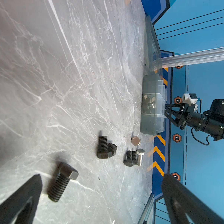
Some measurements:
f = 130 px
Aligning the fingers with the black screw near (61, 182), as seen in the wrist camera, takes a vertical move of 3.8 centimetres down.
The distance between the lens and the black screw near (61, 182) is 13.5 centimetres.
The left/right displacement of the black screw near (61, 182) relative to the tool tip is 4.3 centimetres to the left.
